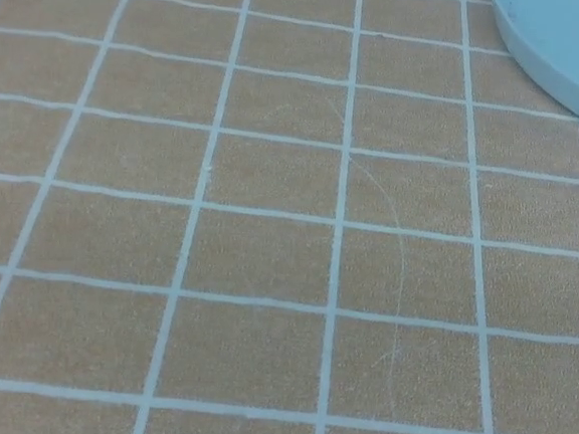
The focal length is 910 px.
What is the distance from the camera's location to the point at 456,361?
0.884 ft

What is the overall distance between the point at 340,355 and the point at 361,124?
0.357 ft

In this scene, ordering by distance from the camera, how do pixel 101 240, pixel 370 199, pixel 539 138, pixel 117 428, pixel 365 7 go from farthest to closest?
pixel 365 7 > pixel 539 138 > pixel 370 199 > pixel 101 240 > pixel 117 428

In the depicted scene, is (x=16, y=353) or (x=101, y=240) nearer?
(x=16, y=353)

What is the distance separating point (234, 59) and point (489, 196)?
115 millimetres

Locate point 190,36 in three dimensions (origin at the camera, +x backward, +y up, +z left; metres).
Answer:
(-0.371, 0.072, 0.039)

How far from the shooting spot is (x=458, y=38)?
1.287 feet

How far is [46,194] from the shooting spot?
0.30 meters

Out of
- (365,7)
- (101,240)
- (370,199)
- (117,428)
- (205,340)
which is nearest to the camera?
(117,428)

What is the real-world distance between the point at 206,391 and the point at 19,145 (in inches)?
4.62

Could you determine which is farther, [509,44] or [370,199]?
[509,44]

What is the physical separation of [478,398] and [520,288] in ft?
0.16

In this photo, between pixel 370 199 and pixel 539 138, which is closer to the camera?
pixel 370 199

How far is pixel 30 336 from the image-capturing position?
26.2 centimetres

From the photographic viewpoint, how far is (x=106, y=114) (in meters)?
0.33

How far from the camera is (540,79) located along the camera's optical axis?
365 millimetres

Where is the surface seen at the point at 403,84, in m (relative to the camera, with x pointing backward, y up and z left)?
(-0.364, 0.053, -0.046)

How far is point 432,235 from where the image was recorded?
1.005 feet

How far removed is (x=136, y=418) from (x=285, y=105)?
14.5 cm

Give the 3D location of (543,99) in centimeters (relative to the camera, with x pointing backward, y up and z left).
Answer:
(-36.7, 4.8, -10.4)

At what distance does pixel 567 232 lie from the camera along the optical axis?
0.31 m

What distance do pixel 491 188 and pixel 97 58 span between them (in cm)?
15.6

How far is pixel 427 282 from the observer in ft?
0.95
